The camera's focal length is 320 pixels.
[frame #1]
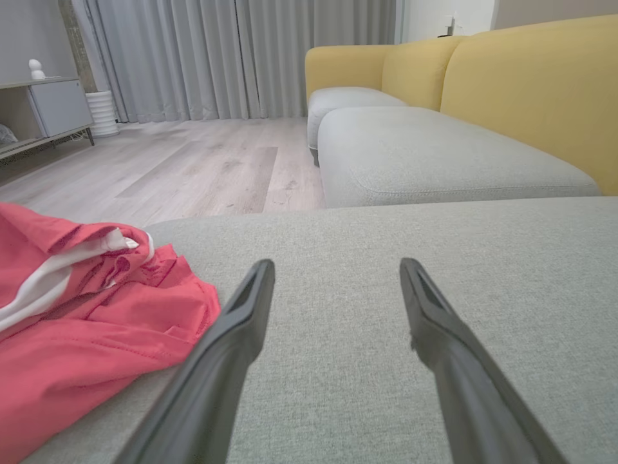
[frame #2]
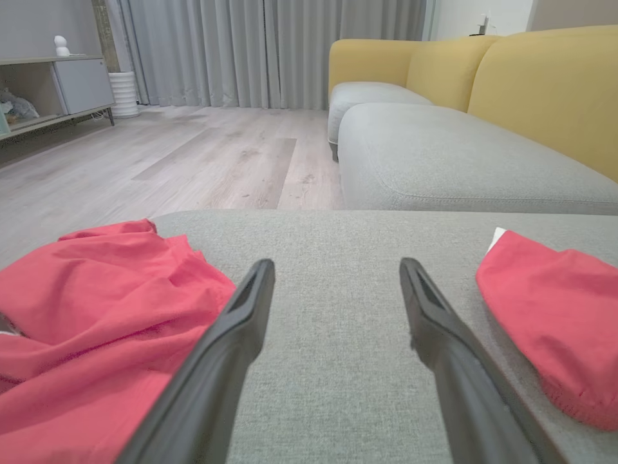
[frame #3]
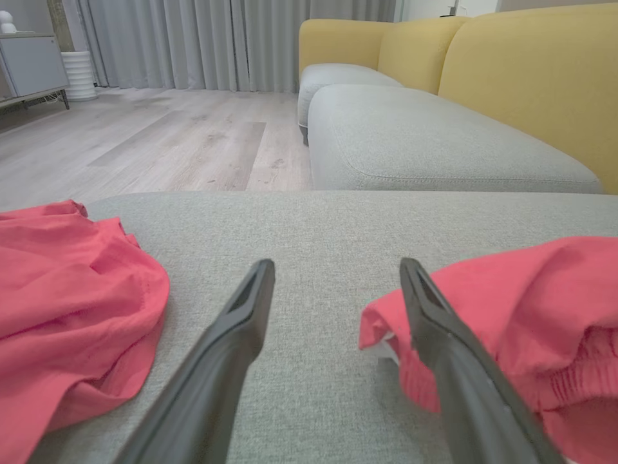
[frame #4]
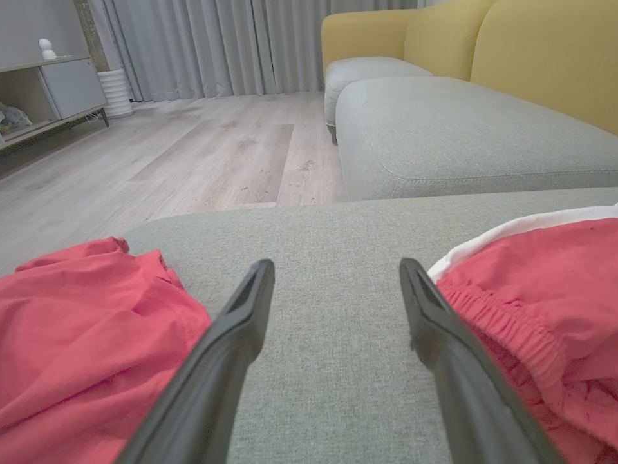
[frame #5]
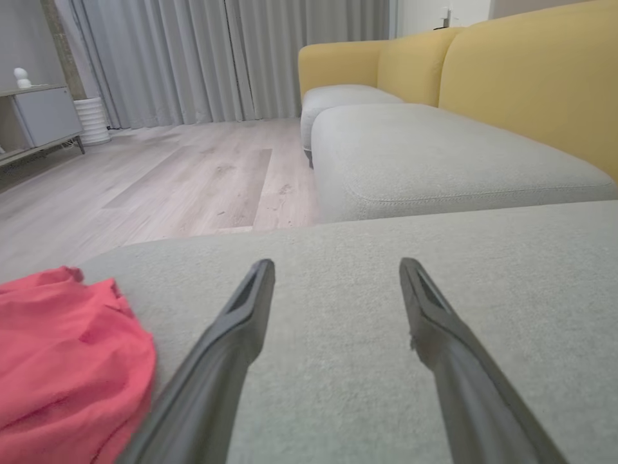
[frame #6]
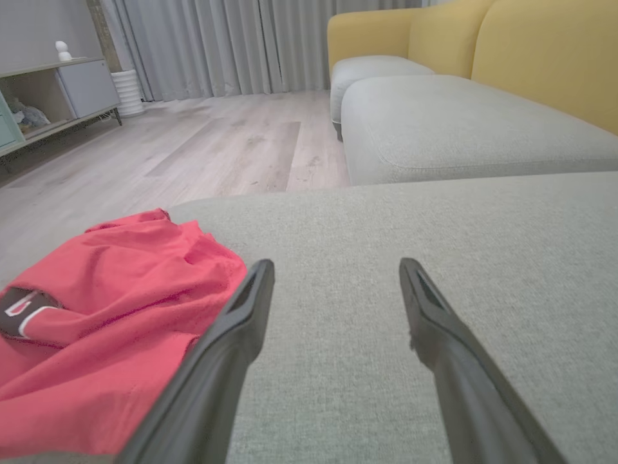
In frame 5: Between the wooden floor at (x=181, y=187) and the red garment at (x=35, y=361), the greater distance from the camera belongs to the wooden floor.
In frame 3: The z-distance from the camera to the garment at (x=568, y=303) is one hundred twenty-seven millimetres.
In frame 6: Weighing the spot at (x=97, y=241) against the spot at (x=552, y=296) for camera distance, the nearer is the spot at (x=552, y=296).
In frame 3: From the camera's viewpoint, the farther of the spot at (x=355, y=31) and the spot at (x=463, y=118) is the spot at (x=355, y=31).
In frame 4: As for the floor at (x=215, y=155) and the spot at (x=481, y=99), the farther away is the floor at (x=215, y=155).
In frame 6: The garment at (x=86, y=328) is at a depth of one hundred ninety-one millimetres.
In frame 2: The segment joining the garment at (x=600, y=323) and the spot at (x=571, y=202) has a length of five hundred thirty-four millimetres.
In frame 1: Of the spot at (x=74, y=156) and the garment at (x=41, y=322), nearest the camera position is the garment at (x=41, y=322).
